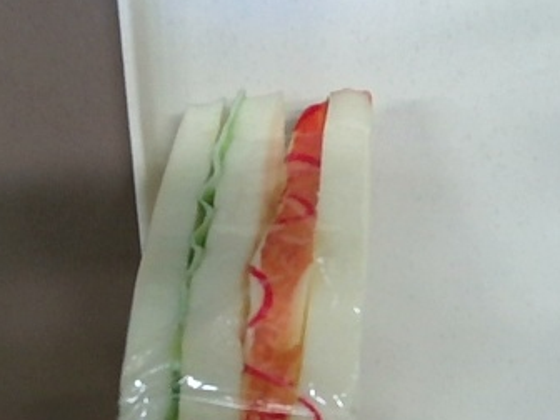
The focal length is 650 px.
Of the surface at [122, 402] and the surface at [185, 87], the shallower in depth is the surface at [122, 402].
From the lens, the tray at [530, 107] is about 19 cm away.
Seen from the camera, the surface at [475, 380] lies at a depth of 21 cm.
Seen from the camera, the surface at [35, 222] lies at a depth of 20 cm.
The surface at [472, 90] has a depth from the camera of 19 cm.
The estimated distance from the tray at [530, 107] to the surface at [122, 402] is 14 cm.
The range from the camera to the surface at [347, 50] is 19 cm.
